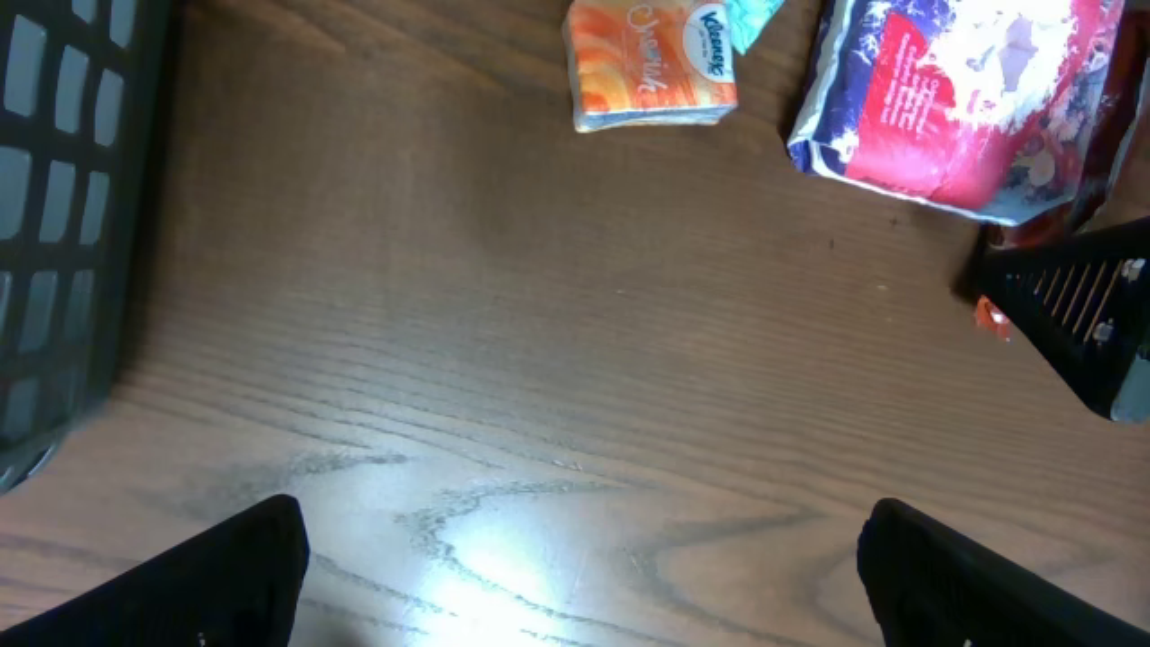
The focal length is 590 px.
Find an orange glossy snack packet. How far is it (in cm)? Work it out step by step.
Location: (649, 45)
Opposite edges: (568, 66), (731, 56)
Size in pixels = √((731 - 568)² + (66 - 56)²) = 163 px
Physical size ≈ 7.3 cm
Depth = focal length · physical size / size in pixels = 590 · 7.3 / 163 = 26.4 cm
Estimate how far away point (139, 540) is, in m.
0.274
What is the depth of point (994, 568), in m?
0.070
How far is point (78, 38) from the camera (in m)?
0.196
